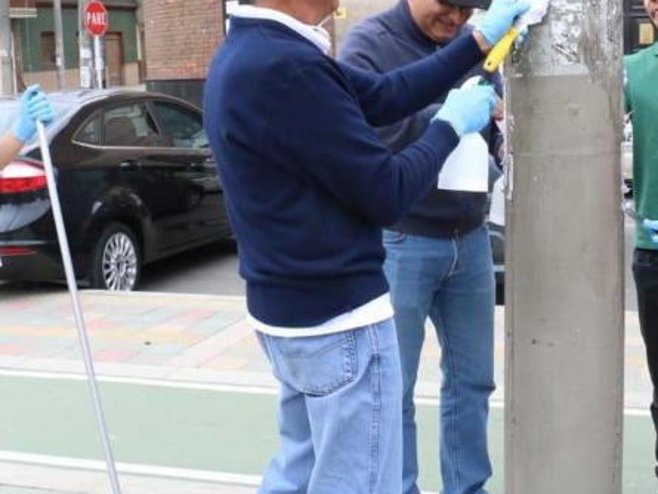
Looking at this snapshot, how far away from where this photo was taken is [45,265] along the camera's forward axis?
8.26m

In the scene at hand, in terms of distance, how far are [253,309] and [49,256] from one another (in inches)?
223

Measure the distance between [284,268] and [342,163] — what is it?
30 centimetres

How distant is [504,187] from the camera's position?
2.88 meters

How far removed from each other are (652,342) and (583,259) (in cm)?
124

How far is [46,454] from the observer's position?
16.8ft

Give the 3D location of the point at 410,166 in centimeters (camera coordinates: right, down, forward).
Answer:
(18, -18, 265)

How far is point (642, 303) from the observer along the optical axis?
12.9 feet

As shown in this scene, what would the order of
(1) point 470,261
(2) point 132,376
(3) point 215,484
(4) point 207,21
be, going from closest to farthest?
(1) point 470,261
(3) point 215,484
(2) point 132,376
(4) point 207,21

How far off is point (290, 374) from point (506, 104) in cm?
84

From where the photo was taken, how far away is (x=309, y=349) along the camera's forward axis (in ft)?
9.09

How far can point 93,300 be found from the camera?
8.13 meters

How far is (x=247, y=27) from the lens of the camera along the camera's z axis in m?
2.70

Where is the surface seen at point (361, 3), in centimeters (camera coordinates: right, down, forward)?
(52, -391, 1881)

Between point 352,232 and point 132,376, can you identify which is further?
point 132,376

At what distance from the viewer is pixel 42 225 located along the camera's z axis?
322 inches

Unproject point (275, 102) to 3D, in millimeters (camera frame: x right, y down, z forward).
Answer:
(-116, -314, 2557)

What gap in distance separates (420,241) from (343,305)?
3.67ft

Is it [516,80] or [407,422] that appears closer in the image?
[516,80]

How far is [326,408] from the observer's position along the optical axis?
2.79 metres

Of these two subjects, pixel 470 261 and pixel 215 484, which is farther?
pixel 215 484

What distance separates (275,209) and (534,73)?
2.24 feet

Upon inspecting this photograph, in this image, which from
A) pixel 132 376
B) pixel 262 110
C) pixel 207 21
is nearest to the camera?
pixel 262 110
